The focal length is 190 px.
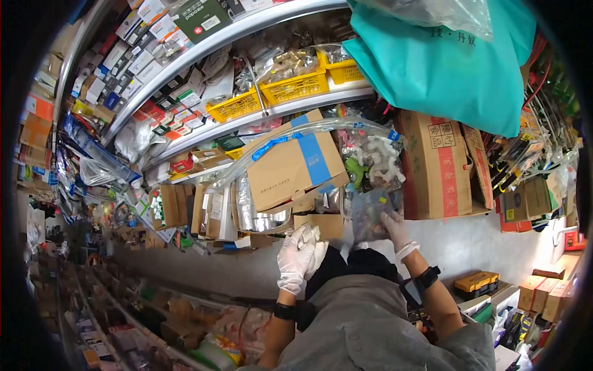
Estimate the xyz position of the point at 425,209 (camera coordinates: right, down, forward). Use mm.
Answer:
(307, 45, 398)

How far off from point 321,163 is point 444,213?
0.399m

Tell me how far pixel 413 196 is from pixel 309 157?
36.0 cm

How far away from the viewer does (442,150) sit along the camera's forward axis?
36.3 centimetres

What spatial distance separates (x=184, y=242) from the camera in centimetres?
161.0

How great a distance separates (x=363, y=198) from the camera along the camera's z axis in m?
0.498

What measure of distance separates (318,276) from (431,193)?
99.5 cm

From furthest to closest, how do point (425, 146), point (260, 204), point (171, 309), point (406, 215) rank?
1. point (171, 309)
2. point (260, 204)
3. point (406, 215)
4. point (425, 146)

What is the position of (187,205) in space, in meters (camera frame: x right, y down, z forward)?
(-0.848, 0.102, 1.234)

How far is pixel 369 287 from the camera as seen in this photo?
0.368 m

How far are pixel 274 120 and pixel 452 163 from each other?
2.200 ft

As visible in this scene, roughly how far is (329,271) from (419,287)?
0.927m

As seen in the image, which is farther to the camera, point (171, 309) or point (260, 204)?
point (171, 309)

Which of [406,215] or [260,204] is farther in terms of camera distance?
[260,204]

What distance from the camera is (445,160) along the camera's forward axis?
35.8 cm

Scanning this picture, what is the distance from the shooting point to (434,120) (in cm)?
38.1

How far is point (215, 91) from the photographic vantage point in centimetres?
52.8

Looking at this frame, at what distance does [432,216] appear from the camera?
36.5cm

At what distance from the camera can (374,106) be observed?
639 millimetres

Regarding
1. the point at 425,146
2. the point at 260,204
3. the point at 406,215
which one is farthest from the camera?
the point at 260,204

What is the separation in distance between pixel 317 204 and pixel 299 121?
12.98 inches

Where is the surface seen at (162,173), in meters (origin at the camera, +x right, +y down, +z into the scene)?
(-0.970, -0.125, 1.061)
